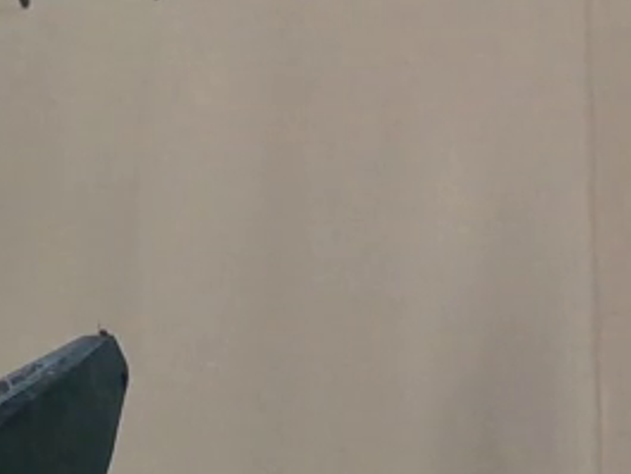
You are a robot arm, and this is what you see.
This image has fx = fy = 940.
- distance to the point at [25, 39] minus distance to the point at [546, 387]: 0.104 m
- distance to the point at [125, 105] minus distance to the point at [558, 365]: 0.079 m
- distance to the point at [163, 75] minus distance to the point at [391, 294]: 0.055 m
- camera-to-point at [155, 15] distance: 0.410 m
